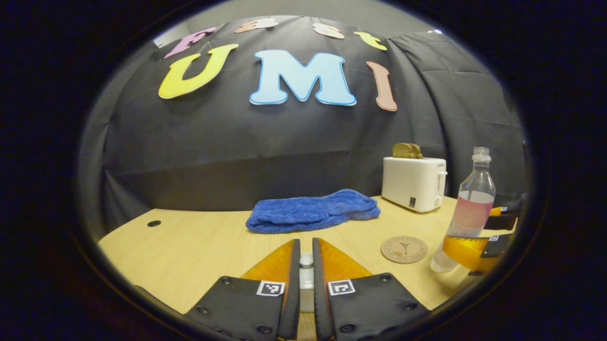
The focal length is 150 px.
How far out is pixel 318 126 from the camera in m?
0.471

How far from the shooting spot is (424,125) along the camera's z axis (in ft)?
1.770

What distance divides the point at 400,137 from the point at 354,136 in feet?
0.801

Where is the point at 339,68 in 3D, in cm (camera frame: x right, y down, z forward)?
(14.4, -48.7, 45.1)

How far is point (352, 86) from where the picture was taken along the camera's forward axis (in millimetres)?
473

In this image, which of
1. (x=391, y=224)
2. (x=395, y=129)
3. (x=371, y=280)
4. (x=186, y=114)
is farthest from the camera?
(x=395, y=129)

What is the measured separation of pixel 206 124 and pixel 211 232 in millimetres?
369

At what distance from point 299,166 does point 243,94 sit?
0.339 m

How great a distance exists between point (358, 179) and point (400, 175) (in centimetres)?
16.6

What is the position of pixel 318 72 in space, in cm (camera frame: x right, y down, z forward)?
(5.5, -43.6, 44.0)

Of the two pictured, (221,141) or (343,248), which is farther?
(221,141)

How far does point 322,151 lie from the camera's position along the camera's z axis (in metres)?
0.487

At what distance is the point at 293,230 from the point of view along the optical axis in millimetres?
320

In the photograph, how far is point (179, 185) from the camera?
40.1 cm

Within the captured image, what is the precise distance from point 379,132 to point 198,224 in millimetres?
712

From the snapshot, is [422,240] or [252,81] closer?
[422,240]

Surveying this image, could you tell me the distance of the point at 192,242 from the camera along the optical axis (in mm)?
235

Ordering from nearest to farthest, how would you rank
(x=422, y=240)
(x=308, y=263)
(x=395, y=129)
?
1. (x=308, y=263)
2. (x=422, y=240)
3. (x=395, y=129)

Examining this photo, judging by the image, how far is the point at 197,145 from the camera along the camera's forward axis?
0.395 m

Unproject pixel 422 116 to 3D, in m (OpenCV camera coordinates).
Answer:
(0.602, -0.336, 0.534)

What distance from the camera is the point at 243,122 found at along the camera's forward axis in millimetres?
420

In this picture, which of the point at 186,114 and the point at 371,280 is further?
the point at 186,114

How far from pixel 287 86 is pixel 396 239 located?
57.6 centimetres
